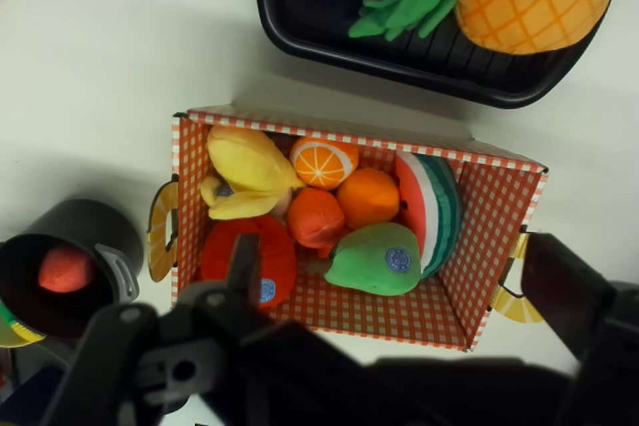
Q1. To push the banana near [249, 169] closer to the watermelon slice near [436, 210], which way in the camera image should the gripper shove it, right or left?
Options: left | right
A1. right

Q2. Putting the watermelon slice near [436, 210] and the small round red-orange plush near [315, 215] in a lunchbox without changing their sideways order in the image, on which side does the small round red-orange plush near [315, 215] end up: right or left?
Options: right | left
A2. left

Q3. Keeping the banana near [249, 169] visible while masking the plain orange plush near [369, 197], from which side of the image should a card slide in: left or right?
Options: left | right
A3. right

